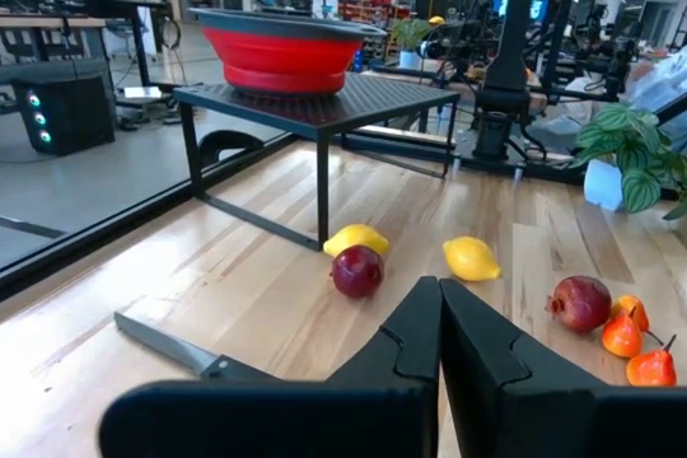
> Where's the yellow lemon at pixel (x=468, y=256) relative to the claw, left or right?
right
> How big a vertical shift, in the gripper frame, aims the gripper at the fruit at pixel (x=579, y=305)?
125 mm down
> Which side of the fingers is the fruit at pixel (x=579, y=305) on, and how far over?
144 mm right
> how far forward along the approach axis is the yellow lemon at pixel (x=468, y=256) relative to the finger tips
around 284 mm
